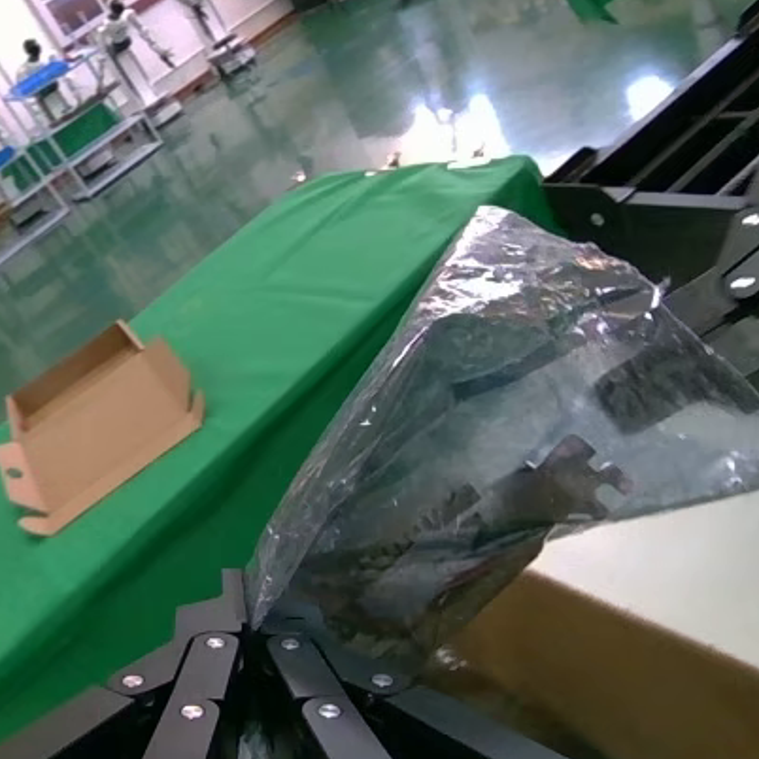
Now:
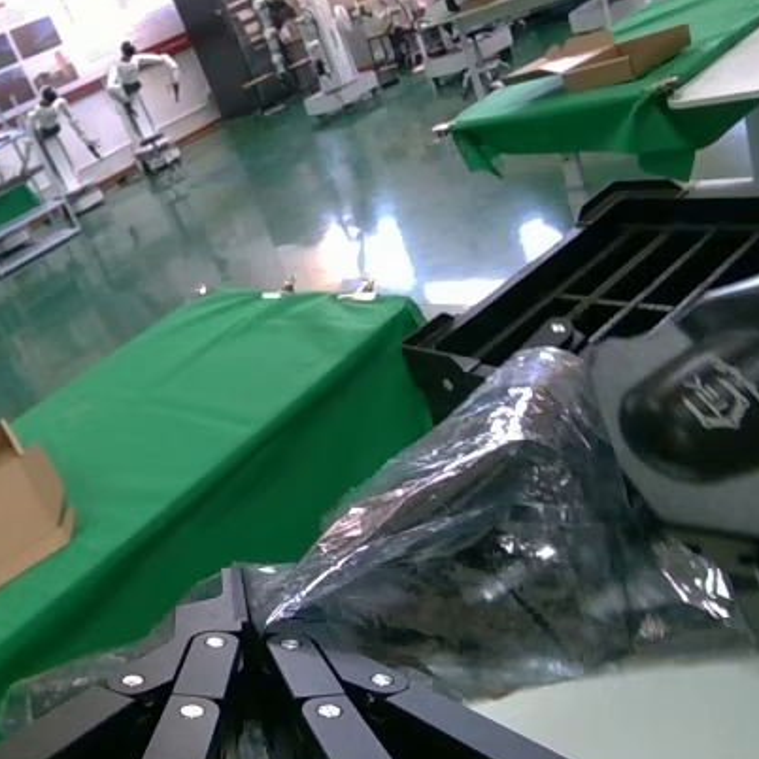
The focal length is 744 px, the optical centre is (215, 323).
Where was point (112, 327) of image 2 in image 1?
[202, 237]
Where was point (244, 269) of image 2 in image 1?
[330, 165]
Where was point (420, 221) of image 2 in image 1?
[515, 94]
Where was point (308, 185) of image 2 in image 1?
[392, 70]
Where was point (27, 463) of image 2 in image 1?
[149, 356]
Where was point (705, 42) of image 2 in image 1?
out of view
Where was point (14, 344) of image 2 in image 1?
[108, 264]
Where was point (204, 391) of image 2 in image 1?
[317, 273]
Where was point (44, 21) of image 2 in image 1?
out of view
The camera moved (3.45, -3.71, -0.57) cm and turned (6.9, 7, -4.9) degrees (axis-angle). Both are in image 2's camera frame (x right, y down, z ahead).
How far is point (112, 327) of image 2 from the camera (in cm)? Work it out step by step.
Same point in image 1: (202, 237)
Lens distortion: small
Without the rotation = (202, 237) rotated by (-6.9, -7, 4.9) degrees = (114, 322)
Shift in y = 322 - 327 = -5 px, too small to triangulate
Depth by eye ≈ 443.3 cm
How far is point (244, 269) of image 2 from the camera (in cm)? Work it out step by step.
Same point in image 1: (330, 165)
Lens distortion: small
Without the rotation = (330, 165) rotated by (-6.9, -7, 4.9) degrees = (246, 264)
Shift in y = 264 - 269 = -5 px, too small to triangulate
Depth by eye ≈ 441.2 cm
